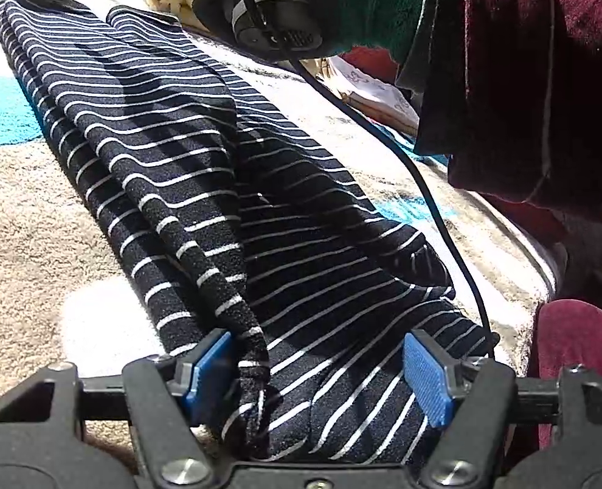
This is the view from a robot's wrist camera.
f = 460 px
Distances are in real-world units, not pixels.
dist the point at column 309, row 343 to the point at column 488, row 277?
About 26.0 centimetres.
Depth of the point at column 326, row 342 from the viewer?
About 18.4 centimetres.
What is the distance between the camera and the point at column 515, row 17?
About 15.5 centimetres.
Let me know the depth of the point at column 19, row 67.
About 21.5 centimetres.
